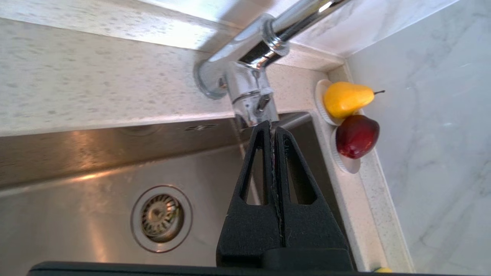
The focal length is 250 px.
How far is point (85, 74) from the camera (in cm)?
20.8
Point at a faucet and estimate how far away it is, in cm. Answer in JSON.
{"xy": [231, 73], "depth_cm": 26.3}
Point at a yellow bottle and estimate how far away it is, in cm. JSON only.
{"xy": [348, 96], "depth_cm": 47.9}
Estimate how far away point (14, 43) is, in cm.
17.8
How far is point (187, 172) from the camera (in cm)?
48.6
